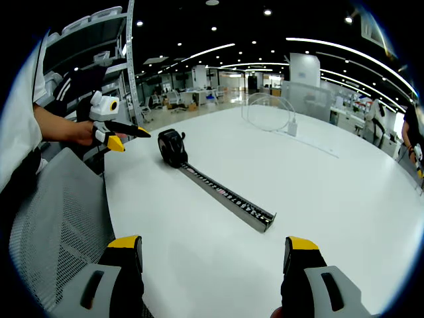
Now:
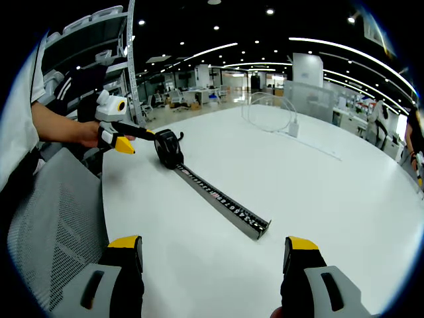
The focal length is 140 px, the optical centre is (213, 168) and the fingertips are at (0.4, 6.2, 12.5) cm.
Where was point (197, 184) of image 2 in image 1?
[202, 182]
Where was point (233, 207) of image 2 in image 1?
[239, 202]
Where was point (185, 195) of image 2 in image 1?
[191, 193]
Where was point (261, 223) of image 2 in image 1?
[267, 216]
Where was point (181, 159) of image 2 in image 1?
[185, 158]
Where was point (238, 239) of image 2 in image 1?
[242, 236]
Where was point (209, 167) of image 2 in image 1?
[212, 165]
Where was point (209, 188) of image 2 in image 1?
[214, 185]
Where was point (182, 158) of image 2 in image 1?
[186, 157]
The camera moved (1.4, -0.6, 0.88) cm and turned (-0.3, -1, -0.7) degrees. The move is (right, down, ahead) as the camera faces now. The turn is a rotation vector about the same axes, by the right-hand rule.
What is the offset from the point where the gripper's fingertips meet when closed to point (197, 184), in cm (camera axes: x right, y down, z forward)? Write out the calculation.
Match in image 1: (202, 182)
Lens distortion: small
With the camera's turn undone = (202, 182) rotated by (0.3, 1, 0.7) degrees = (204, 181)
Shift in x = 204 - 197 = 7 px, too small to triangulate
Estimated depth ~ 26.0 cm
Right of the camera = (x - centre x) * depth / focal length = (197 - 213) * 26.0 / 140 = -3.0 cm
Down from the camera = (y - centre y) * depth / focal length = (184 - 168) * 26.0 / 140 = 3.0 cm
From the fingertips = (right, down, depth) - fingertips = (-3.0, 3.0, 26.0) - (0.4, 6.2, 12.5) = (-3.4, -3.2, 13.5) cm
Between the fingers? no
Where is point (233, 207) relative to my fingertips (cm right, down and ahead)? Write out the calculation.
Match in image 1: (239, 202)
Lens distortion: small
With the camera's turn undone = (239, 202) rotated by (0.3, 1, 0.7) degrees = (241, 202)
Shift in x = 241 - 233 = 8 px, too small to triangulate
Estimated depth ~ 21.0 cm
Right of the camera ~ 3.0 cm
Down from the camera ~ 6.0 cm
From the fingertips = (right, down, depth) - fingertips = (3.0, 6.0, 21.0) - (0.4, 6.2, 12.5) = (2.6, -0.2, 8.5) cm
Between the fingers? no
